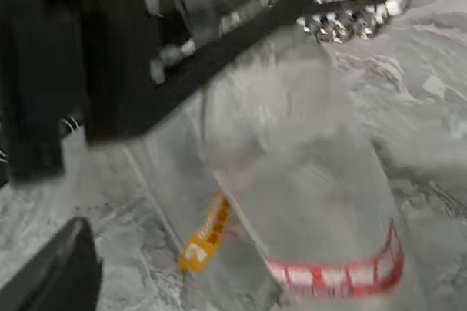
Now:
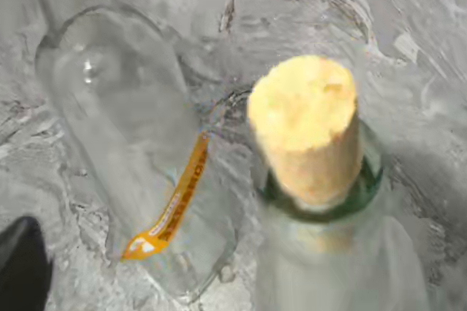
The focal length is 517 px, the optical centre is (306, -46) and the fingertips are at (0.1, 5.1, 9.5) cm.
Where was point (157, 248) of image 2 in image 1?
[209, 254]
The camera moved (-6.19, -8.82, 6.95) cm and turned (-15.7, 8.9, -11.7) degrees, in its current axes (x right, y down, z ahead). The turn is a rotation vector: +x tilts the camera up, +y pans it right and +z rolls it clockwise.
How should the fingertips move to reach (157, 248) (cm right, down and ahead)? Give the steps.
Same point in image 1: (209, 254)
Lens distortion: small
With the camera's turn undone = (209, 254) rotated by (15.7, -8.9, 11.7) degrees = (95, 66)
Disparity in y = 66 - 248 = -182 px
Pixels from centre = 66 - (-46) = 112 px
Depth = (focal length · move down - pixels from centre · move ahead) / disparity = (517 · (-8.82) - 112 · 6.95) / (-182) = (-4559.94 - 778.4) / (-182) = -5338.34 / (-182) = 29.3 cm
Right of the camera ≈ -8.5 cm
Down from the camera ≈ 15.6 cm
From the fingertips = (right, down, depth) - fingertips = (-8.5, 15.6, 29.3) - (0.1, 5.1, 9.5) = (-8.6, 10.5, 19.8) cm
If I closed now, would that point be between the fingertips? no
